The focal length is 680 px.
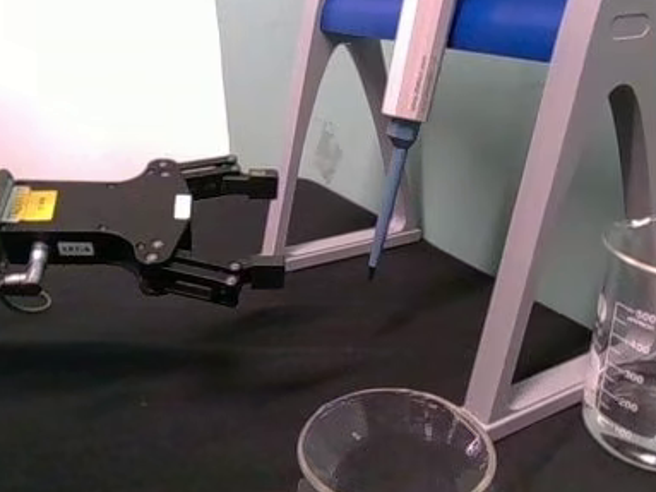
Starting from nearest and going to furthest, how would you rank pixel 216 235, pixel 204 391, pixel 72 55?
pixel 204 391 → pixel 216 235 → pixel 72 55

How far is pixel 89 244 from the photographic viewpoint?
1.193 feet

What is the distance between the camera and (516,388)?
40.3 centimetres

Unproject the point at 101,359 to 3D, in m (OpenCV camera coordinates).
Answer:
(-0.157, 0.079, 0.475)

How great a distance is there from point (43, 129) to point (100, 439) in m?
0.730

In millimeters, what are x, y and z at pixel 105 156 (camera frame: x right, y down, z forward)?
(-337, -134, 1053)

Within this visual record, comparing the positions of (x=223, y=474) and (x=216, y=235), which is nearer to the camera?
(x=223, y=474)

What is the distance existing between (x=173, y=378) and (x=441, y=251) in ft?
0.981

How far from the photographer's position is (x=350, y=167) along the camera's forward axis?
0.789 meters

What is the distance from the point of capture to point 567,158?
1.102 ft

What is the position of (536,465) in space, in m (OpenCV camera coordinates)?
(0.115, 0.120, 0.357)

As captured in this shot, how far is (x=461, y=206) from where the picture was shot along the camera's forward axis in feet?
2.015

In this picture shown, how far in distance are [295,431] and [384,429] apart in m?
0.243

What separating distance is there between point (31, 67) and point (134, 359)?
0.656 metres

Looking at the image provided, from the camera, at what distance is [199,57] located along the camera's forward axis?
3.476 ft

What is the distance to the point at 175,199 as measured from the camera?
0.382 metres

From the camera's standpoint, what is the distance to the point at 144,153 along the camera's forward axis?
1.075 metres

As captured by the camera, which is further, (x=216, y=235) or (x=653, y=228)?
(x=216, y=235)

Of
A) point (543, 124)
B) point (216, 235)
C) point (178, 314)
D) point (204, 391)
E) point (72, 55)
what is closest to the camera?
point (543, 124)

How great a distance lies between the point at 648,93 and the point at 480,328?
215 mm

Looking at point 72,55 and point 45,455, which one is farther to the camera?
point 72,55

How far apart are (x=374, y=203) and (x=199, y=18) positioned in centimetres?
47.6

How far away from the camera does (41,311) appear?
54.6cm
